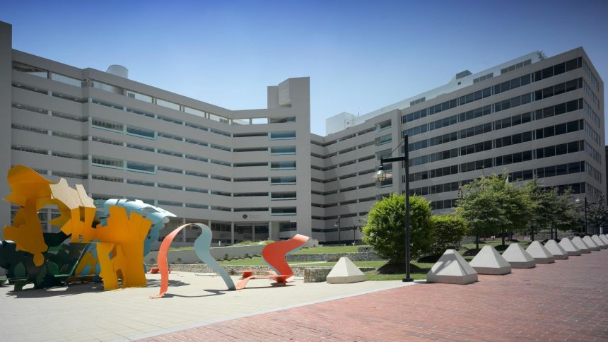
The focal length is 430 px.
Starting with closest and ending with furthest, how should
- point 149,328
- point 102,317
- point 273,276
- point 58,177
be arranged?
point 149,328, point 102,317, point 273,276, point 58,177

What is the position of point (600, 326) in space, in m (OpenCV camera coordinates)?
(5.90, 3.09, 8.60)

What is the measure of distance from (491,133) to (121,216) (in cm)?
6048

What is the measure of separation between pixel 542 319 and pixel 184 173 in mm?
71554

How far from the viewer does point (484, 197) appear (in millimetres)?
32469

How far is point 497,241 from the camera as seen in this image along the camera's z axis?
47250mm

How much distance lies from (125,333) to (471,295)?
9523 mm

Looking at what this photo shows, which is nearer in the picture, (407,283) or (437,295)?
(437,295)

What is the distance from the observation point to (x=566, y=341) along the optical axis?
7.50 meters

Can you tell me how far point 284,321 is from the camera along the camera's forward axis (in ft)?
31.7

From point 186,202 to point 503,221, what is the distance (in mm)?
55689

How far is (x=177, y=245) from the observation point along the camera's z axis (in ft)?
222

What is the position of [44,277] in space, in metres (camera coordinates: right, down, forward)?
(-12.75, 5.22, 21.23)

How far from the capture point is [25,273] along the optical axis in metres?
21.1

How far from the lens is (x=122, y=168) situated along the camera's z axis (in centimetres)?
6781

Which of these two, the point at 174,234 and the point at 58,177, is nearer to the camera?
the point at 174,234

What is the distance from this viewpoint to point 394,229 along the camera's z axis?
77.6 ft

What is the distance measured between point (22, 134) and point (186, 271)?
36872 mm

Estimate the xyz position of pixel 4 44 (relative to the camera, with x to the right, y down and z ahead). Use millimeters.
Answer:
(-39564, -16676, 57156)

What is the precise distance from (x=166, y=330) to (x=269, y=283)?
12.7 m

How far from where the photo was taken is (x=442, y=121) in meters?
74.8

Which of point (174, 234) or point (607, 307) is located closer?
point (607, 307)

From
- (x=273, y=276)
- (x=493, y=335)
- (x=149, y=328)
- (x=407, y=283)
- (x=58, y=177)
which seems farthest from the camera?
(x=58, y=177)
